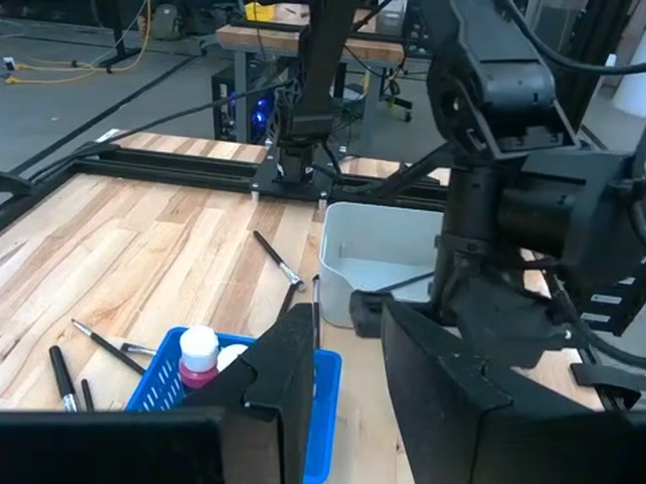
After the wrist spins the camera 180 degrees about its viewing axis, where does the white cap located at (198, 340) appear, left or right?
Right

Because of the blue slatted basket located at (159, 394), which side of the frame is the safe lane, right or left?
Right

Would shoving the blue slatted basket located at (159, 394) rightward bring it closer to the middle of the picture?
Yes

